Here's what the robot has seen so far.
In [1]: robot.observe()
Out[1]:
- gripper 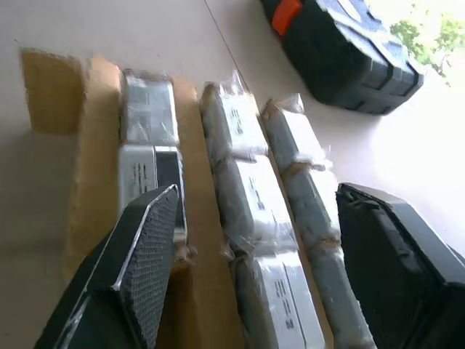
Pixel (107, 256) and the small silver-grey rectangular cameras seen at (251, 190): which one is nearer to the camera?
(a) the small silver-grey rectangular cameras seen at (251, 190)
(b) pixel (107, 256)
b
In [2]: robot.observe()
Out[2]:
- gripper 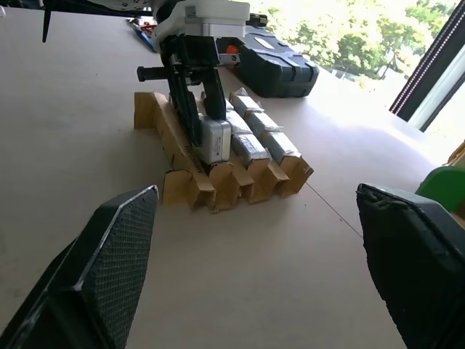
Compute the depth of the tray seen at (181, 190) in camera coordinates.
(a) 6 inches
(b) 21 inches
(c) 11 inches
c
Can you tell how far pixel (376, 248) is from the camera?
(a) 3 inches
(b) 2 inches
a
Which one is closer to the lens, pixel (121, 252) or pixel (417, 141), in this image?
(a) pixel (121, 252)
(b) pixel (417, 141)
a
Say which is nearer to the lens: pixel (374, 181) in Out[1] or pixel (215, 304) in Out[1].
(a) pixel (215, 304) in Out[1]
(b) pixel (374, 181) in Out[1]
a
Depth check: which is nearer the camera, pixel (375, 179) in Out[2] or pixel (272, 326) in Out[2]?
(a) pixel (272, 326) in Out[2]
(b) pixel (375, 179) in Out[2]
a
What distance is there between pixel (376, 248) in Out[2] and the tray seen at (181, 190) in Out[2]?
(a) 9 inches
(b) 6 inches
a
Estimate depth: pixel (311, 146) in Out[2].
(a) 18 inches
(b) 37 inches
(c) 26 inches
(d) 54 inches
a
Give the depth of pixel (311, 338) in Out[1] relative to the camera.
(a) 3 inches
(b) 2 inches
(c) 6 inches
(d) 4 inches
d
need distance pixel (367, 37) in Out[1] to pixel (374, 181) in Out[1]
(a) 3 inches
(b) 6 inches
b
